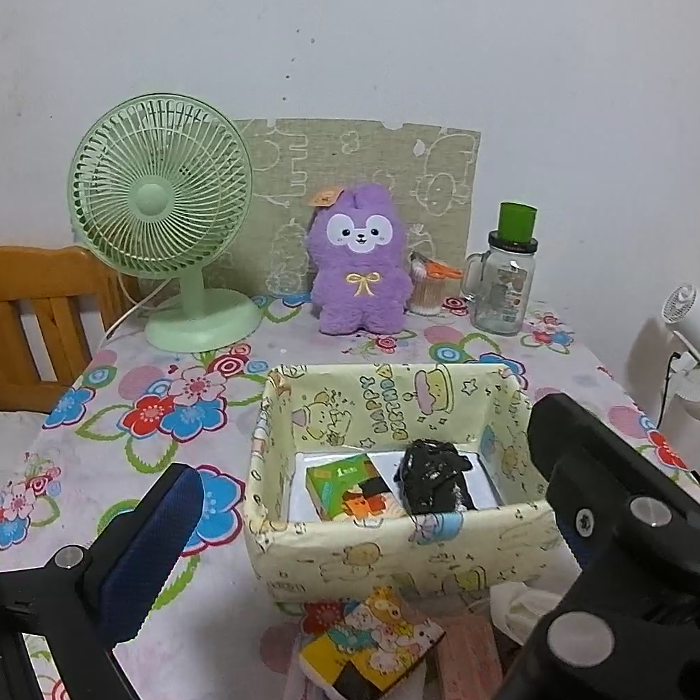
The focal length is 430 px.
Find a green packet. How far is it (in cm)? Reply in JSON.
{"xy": [347, 488], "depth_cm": 30.0}
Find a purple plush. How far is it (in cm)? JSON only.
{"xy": [355, 238], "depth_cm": 56.3}
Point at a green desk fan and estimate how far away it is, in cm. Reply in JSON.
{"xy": [159, 176], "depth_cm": 36.6}
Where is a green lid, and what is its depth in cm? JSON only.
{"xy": [516, 217], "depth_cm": 53.0}
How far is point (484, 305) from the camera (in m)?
0.59
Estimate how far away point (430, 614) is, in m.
0.24
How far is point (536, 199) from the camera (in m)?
0.65
